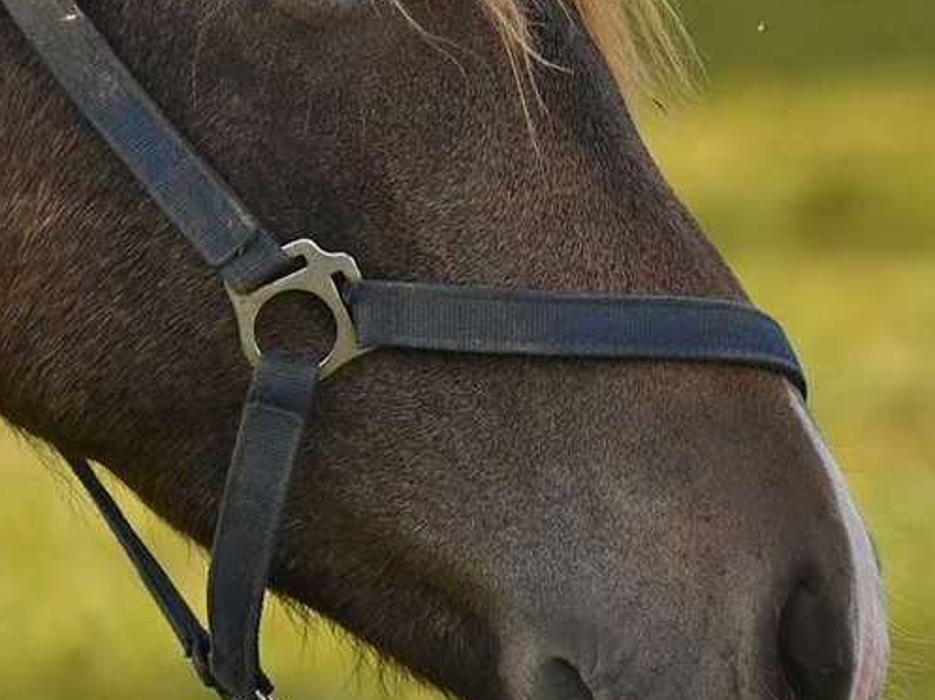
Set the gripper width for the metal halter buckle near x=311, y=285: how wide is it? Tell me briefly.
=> Close to 0.05 m.
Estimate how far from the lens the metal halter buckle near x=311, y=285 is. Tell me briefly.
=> It's 1.23 m away.
